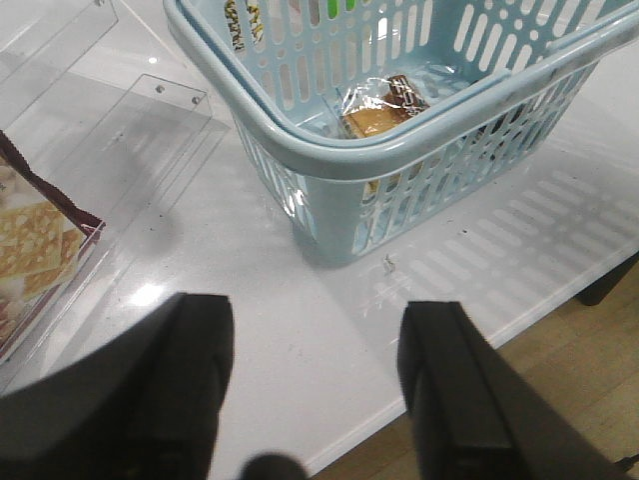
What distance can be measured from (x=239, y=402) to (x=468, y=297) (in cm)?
20.1

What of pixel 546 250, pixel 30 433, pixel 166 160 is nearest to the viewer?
pixel 30 433

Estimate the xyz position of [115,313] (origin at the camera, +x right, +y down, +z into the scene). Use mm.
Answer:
(-169, 79, 407)

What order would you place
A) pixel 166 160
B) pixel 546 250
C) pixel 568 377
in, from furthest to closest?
pixel 568 377, pixel 166 160, pixel 546 250

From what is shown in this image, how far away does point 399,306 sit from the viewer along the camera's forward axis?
40.3 cm

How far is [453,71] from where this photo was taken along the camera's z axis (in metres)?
0.544

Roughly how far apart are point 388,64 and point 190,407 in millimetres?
497

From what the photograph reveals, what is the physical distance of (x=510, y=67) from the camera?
1.572 feet

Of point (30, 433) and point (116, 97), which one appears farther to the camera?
point (116, 97)

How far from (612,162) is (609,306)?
3.064ft

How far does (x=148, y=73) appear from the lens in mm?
570

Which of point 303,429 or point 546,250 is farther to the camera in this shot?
point 546,250

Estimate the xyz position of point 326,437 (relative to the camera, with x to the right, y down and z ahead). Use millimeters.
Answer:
(5, 156, 351)

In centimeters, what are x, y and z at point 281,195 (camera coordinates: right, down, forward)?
(-3.4, -2.0, 42.8)

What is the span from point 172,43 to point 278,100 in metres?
0.211

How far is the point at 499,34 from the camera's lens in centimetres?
50.5

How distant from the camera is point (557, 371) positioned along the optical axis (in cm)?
116.8

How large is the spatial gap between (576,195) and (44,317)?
0.477 meters

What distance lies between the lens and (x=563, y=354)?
1190 mm

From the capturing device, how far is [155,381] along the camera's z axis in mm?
87

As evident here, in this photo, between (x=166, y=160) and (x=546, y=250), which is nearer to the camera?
(x=546, y=250)

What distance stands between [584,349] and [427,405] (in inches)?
51.08

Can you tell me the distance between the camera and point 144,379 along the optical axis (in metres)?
0.085
